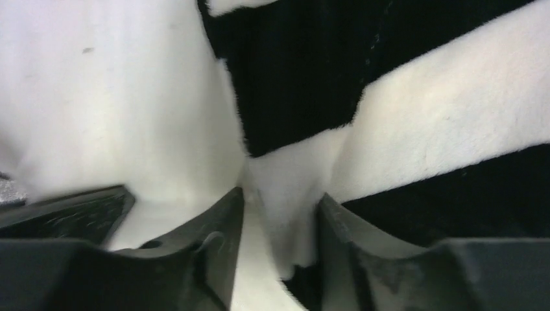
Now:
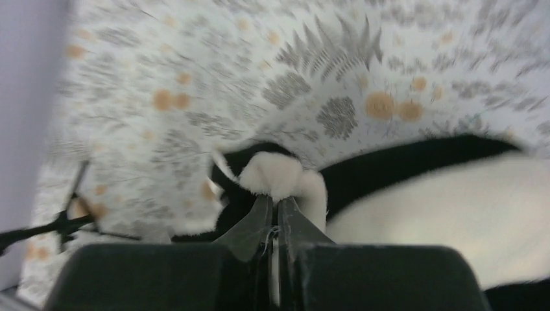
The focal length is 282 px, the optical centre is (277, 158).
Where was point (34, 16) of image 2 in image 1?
out of view
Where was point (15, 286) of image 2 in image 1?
out of view
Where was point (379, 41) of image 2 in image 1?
out of view
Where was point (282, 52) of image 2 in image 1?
out of view
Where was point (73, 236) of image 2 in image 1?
out of view
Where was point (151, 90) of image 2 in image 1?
out of view
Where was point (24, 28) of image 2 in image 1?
out of view
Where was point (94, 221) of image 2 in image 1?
out of view
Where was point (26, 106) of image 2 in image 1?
out of view
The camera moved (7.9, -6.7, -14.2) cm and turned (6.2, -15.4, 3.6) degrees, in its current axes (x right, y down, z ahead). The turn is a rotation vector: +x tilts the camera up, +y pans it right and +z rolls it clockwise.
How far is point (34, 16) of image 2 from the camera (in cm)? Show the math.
Same point in image 1: out of view, so can't triangulate
Estimated depth ≈ 52.8 cm
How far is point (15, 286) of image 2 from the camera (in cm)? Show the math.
Same point in image 1: out of view, so can't triangulate
Estimated depth ≈ 60.6 cm
